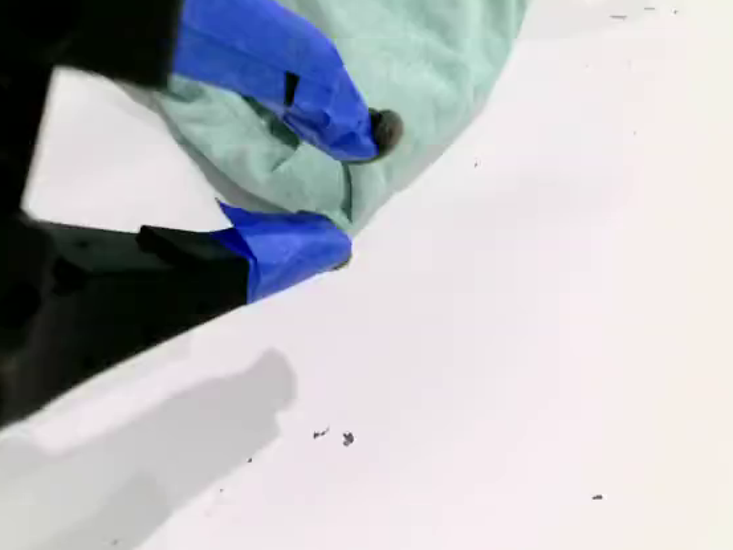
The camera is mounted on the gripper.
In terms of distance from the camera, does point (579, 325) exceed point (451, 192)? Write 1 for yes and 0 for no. 0
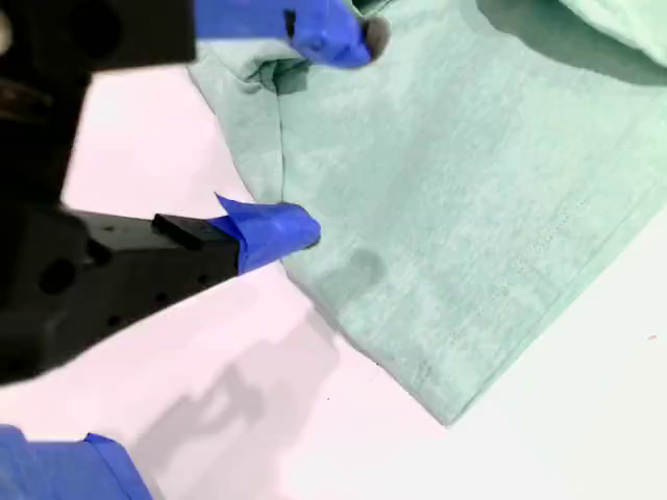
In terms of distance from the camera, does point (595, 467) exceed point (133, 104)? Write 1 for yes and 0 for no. 0
